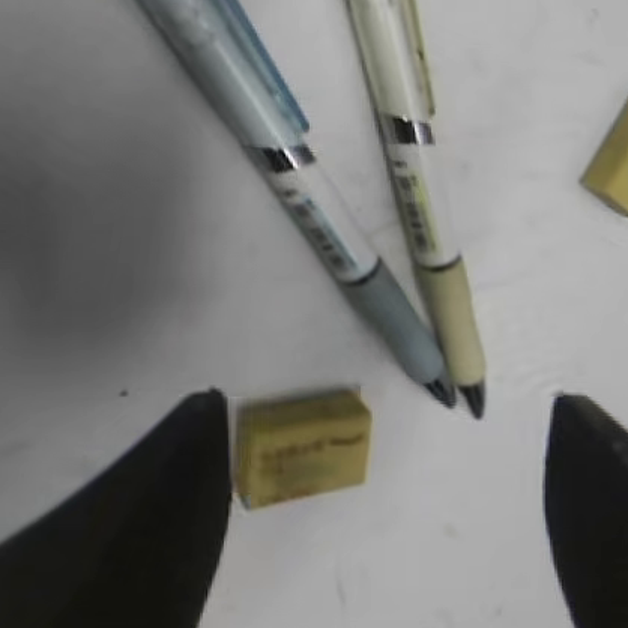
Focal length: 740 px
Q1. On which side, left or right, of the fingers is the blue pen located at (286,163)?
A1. left

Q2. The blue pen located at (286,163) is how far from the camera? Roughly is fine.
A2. ~6 in

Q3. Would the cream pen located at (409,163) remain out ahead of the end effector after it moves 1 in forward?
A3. yes

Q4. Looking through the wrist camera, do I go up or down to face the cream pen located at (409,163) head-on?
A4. up

